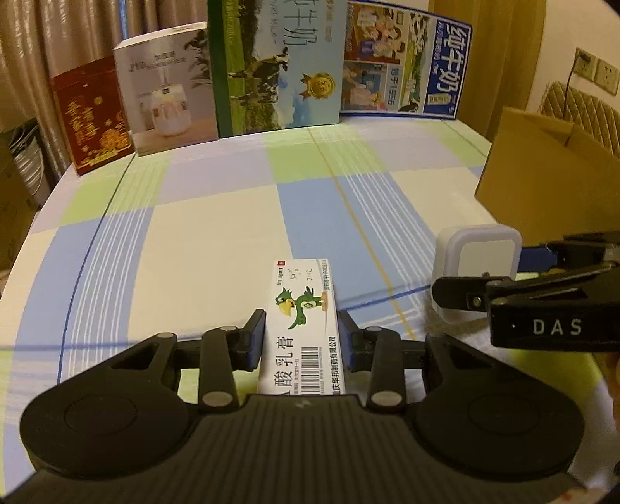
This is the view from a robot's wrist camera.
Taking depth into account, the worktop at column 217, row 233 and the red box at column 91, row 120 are 0.296 m apart.
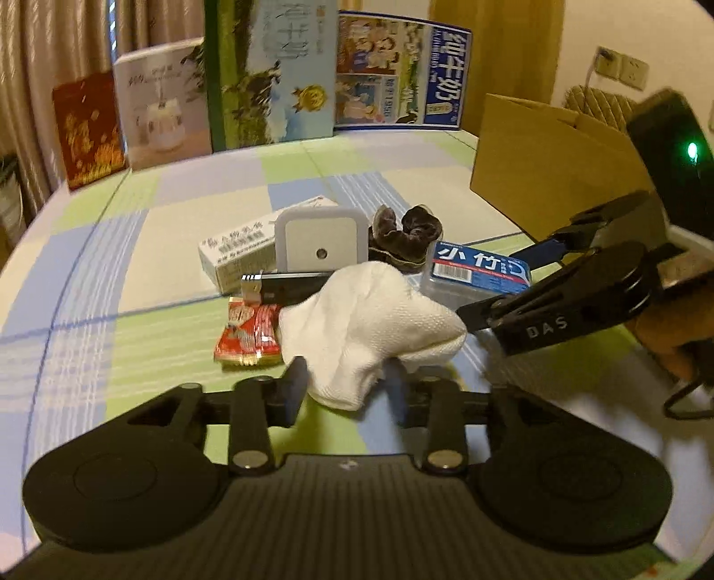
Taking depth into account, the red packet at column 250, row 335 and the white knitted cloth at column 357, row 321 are 0.082 m apart.
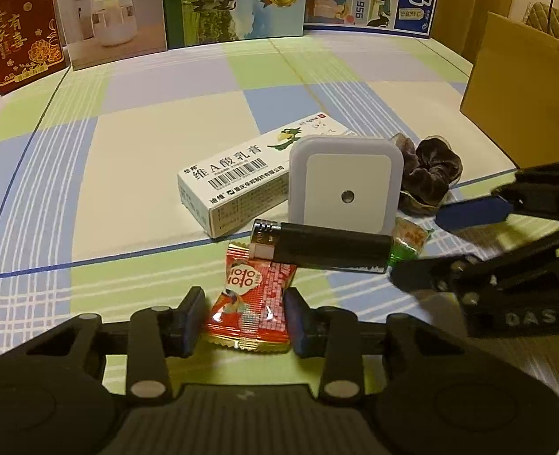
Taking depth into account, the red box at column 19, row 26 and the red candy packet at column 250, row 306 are 0.433 m apart.
